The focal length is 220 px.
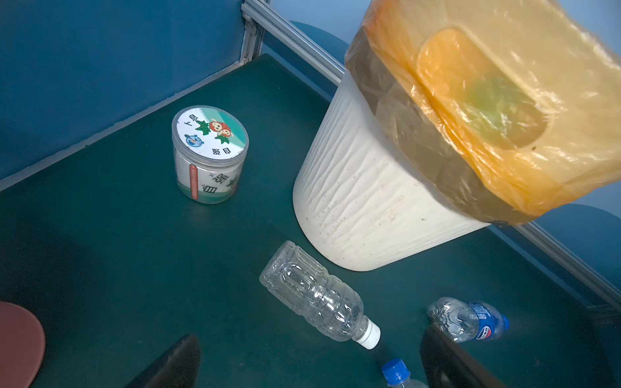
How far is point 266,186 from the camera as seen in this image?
1.162ft

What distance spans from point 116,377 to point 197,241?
13.3 cm

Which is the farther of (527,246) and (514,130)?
(527,246)

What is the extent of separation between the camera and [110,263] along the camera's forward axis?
0.724 feet

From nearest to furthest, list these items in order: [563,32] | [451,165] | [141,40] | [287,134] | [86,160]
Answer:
[563,32]
[451,165]
[86,160]
[141,40]
[287,134]

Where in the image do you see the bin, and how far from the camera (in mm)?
(364, 202), 234 mm

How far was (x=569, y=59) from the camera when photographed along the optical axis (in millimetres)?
115

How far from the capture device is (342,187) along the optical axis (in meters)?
0.247

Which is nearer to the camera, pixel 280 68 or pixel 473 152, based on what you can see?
pixel 473 152

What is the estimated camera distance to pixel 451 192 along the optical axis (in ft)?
0.568

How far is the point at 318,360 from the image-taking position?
0.256 meters

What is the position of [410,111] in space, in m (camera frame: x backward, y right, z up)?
(-0.163, 0.071, 0.054)

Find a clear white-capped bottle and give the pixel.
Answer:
[320,305]

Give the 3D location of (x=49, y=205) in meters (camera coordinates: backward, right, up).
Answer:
(-0.225, -0.273, -0.010)

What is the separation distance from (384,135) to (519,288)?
1.970 ft

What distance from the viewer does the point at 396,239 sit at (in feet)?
0.813

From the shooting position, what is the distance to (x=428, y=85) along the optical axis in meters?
0.153

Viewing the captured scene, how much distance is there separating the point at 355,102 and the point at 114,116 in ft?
1.125

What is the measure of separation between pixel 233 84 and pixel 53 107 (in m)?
0.265
